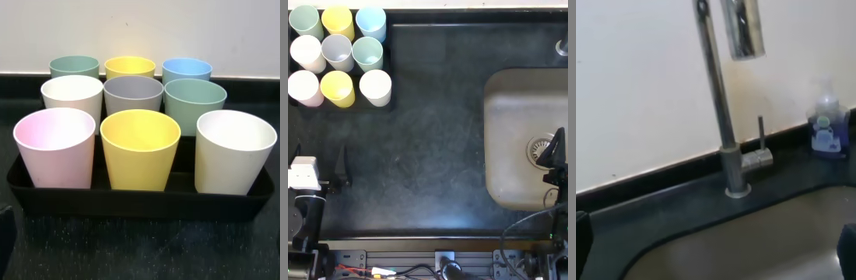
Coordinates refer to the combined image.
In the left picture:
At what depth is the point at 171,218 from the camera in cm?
27.6

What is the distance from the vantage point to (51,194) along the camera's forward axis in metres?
0.252

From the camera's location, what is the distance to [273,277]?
23.2cm

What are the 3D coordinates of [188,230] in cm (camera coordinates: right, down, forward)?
(4.7, 8.8, 27.0)

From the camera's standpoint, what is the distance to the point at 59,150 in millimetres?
227

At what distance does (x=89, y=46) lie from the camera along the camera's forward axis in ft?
1.479

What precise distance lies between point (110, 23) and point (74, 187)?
11.26 inches

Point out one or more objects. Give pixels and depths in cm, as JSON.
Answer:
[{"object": "tray", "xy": [138, 203], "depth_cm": 26.0}, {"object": "plain off-white wall", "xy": [138, 21], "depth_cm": 43.5}]

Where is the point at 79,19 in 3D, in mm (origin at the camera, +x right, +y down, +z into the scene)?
(-94, -189, 429)

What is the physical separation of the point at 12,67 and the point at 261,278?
18.24 inches

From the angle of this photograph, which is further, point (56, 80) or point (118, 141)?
point (56, 80)

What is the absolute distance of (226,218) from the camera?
0.276 m

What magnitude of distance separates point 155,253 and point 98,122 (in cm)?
16.9

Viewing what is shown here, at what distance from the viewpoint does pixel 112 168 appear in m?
0.258

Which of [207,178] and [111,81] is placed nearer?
[207,178]

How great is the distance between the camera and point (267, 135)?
260 mm

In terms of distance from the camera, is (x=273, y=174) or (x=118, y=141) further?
(x=273, y=174)

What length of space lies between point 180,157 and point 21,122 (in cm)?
17.7
